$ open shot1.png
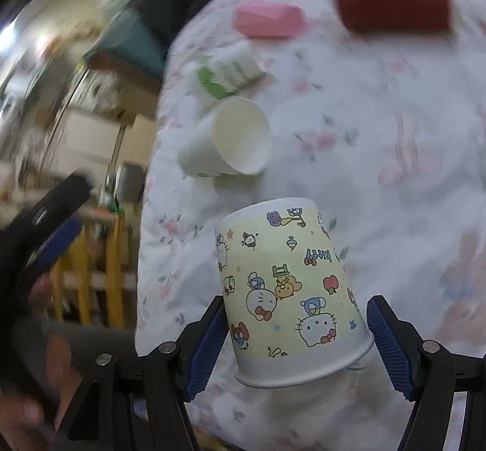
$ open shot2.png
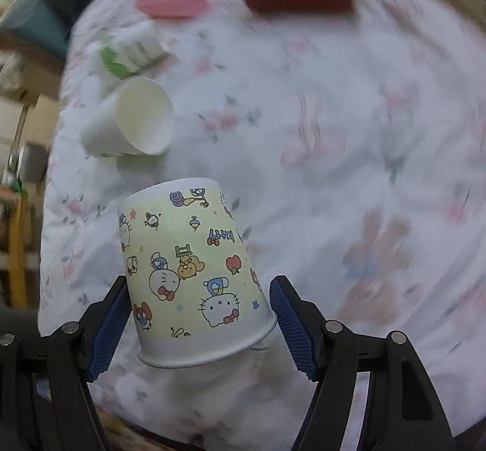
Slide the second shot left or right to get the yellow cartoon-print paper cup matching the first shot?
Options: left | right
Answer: right
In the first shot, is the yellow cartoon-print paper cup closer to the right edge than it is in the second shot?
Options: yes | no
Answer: yes
